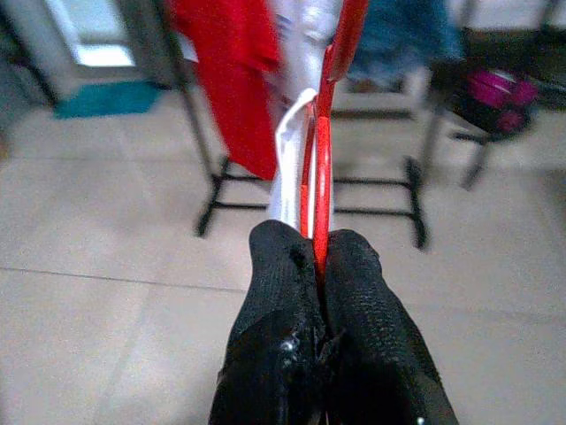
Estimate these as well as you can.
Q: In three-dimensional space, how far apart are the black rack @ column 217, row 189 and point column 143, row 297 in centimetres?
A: 37.2 centimetres
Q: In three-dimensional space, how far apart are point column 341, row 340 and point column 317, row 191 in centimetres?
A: 4.0 centimetres
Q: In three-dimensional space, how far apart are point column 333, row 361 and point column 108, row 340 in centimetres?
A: 93.1 centimetres
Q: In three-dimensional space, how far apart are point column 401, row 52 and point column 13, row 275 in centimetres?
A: 113.2 centimetres
